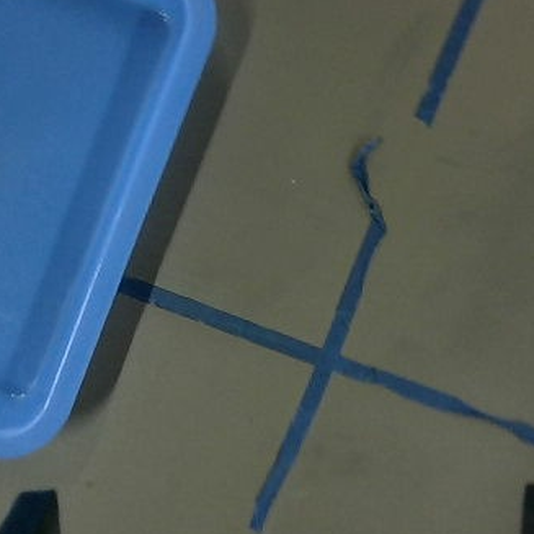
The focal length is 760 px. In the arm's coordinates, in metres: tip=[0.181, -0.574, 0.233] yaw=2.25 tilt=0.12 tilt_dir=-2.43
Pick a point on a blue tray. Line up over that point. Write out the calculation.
Blue tray: at (4, 35)
Where the gripper would land: (257, 342)
Offset right in the picture ≈ -0.127 m
Offset up in the picture ≈ 0.164 m
Picture right, in the arm's axes = (cos(yaw), sin(yaw)) = (cos(2.25), sin(2.25)) = (-0.628, 0.778)
Picture up, in the arm's axes = (-sin(yaw), cos(yaw)) = (-0.778, -0.628)
Move = offset right · picture right + offset up · picture up = -0.127 · (-0.628, 0.778) + 0.164 · (-0.778, -0.628) = (-0.048, -0.202) m
Goal = tip + move = (0.181, -0.574) + (-0.048, -0.202) = (0.133, -0.776) m
Distance to move = √((-0.048)² + (-0.202)²) = 0.208 m
Lined up to begin with (within 0.02 m)? 0.208 ≥ 0.02, so no
